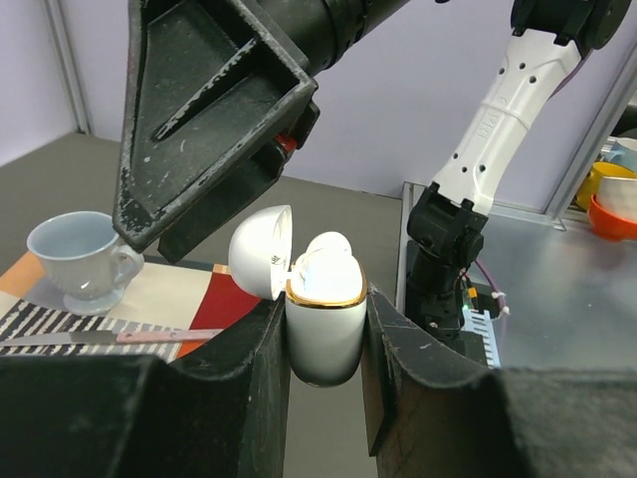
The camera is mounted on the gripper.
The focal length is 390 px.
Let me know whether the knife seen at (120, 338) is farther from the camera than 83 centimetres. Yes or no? no
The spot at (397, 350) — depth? about 8.2 centimetres
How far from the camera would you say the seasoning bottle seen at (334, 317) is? not found
